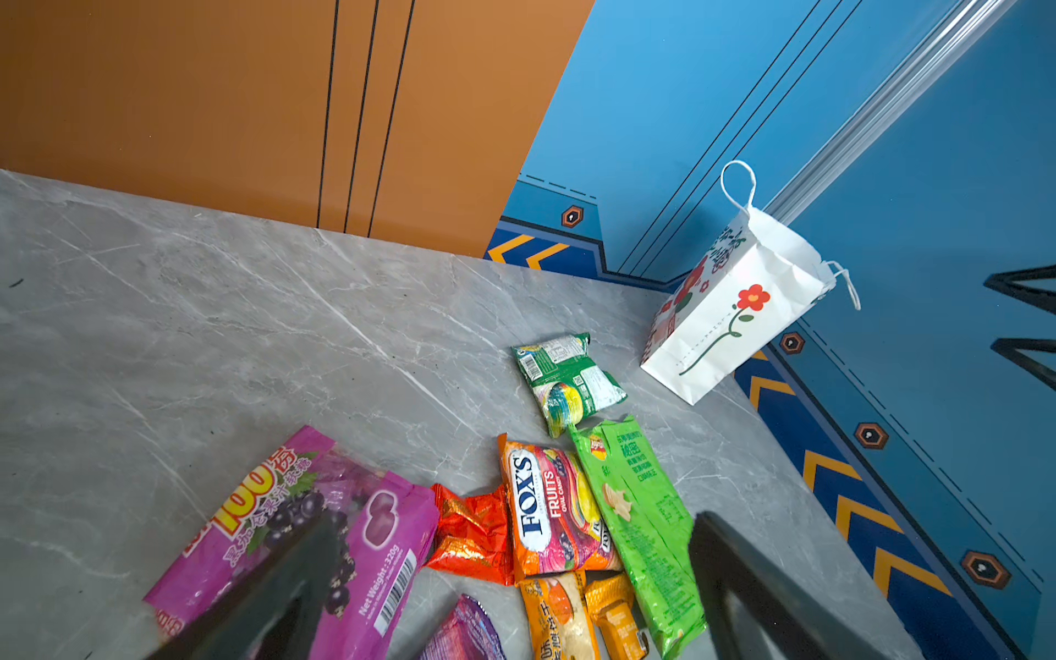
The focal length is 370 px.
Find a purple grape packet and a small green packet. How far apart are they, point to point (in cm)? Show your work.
Purple grape packet: at (309, 482), depth ~ 28.0 cm
Small green packet: at (573, 388), depth ~ 51.7 cm
Offset in the image plane ~ 23.9 cm
Depth offset = 51.7 - 28.0 = 23.7 cm
Distance = sqrt(offset in the image plane**2 + depth offset**2) = sqrt(23.9**2 + 23.7**2) = 33.7 cm
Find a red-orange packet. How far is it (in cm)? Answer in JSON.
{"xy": [474, 553], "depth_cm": 33.6}
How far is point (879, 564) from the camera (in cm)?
63.2
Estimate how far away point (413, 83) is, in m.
0.465
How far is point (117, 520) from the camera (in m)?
0.271
